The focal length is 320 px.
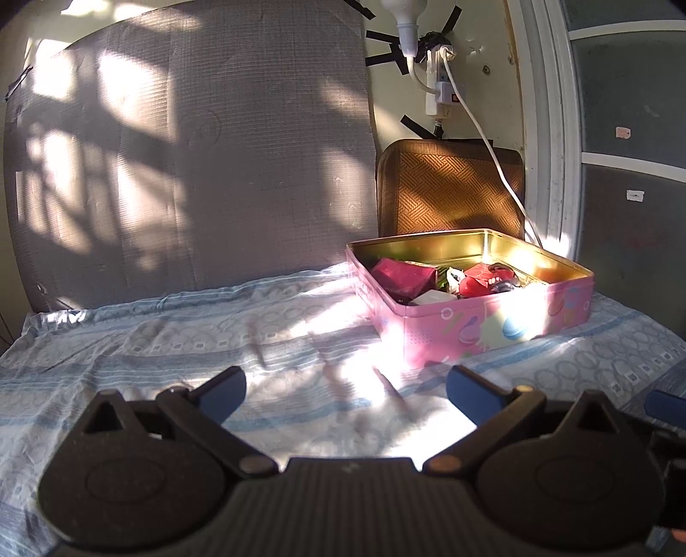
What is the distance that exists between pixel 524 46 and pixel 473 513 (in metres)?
0.863

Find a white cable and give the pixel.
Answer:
[467, 109]

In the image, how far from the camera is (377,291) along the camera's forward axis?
1.227ft

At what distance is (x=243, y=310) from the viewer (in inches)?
19.39

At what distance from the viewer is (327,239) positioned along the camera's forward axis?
578 mm

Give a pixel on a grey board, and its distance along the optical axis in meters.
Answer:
(193,172), 0.466 meters

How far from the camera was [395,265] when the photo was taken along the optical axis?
49.0 cm

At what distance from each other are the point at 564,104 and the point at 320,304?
0.650m

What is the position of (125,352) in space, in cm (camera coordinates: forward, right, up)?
(36.3, -31.8, -8.4)

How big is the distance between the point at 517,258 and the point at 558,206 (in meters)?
0.220

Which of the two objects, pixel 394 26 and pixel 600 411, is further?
pixel 394 26

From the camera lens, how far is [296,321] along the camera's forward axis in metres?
0.446

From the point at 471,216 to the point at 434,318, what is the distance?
0.403 m

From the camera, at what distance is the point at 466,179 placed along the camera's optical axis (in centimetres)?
58.0

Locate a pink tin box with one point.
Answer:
(493, 328)

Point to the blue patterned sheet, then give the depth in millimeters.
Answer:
(215, 334), 419 millimeters

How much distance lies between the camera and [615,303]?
1.271 ft

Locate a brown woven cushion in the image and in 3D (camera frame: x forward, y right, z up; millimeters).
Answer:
[450, 193], at (585, 198, 195)

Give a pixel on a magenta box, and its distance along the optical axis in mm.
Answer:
(401,277), 466 mm

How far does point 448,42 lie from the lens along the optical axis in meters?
0.443

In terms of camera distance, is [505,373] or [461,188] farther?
[461,188]

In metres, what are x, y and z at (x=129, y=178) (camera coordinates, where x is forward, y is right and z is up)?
(0.431, -0.384, 0.200)

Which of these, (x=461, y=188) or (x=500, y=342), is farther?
(x=461, y=188)
